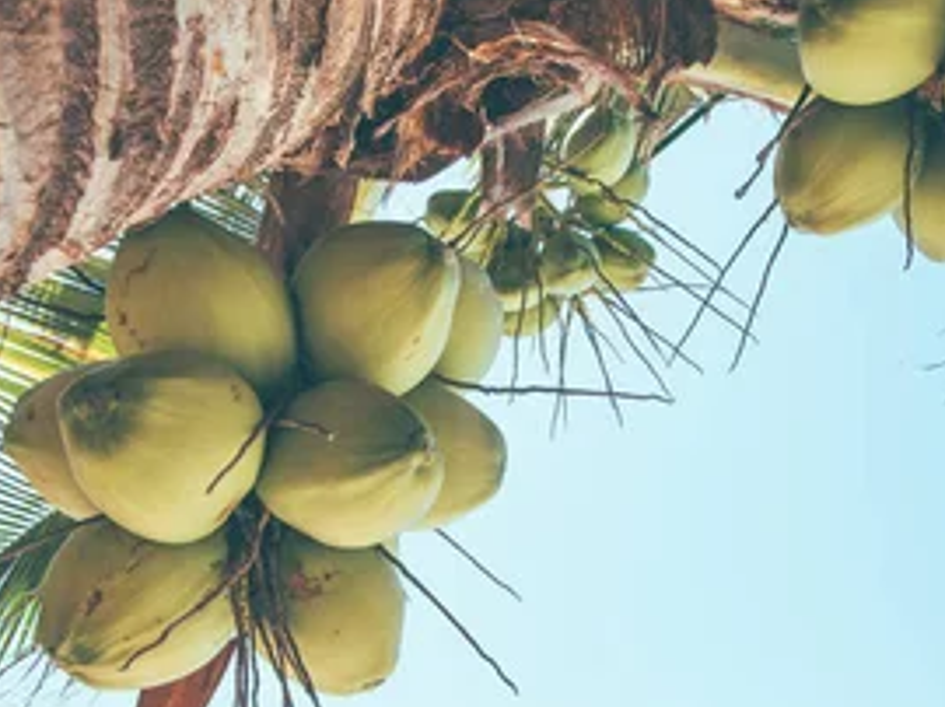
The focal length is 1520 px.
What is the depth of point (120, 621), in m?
1.46
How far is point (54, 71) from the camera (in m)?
1.37
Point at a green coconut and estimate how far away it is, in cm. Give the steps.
Position in the image: (162, 442)
Endpoints: (61, 407), (257, 474)
Apparent size = sqrt((257 - 61)^2 + (474 - 407)^2) = 207 px
Real size ≈ 19.6 cm
Depth = focal length * real size / apparent size = 1520 * 19.6 / 207 = 143.9 cm
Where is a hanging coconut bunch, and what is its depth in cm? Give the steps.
Position in the image: (260, 453)
Endpoints: (57, 663), (453, 246)
Apparent size = sqrt((453 - 57)^2 + (663 - 246)^2) = 575 px
Real size ≈ 55.3 cm
Depth = focal length * real size / apparent size = 1520 * 55.3 / 575 = 146.2 cm
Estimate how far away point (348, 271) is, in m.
1.47
